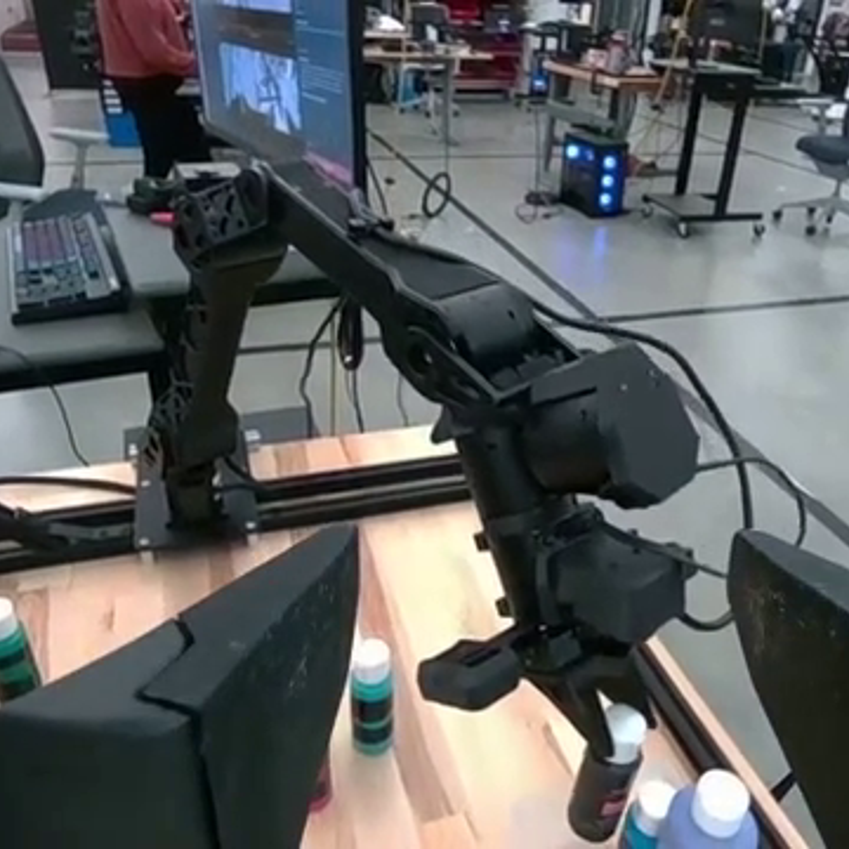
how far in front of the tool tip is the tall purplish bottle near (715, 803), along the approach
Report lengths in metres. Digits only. 0.219
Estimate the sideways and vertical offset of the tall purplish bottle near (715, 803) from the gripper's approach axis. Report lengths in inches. right by 4.6, then down by 10.9
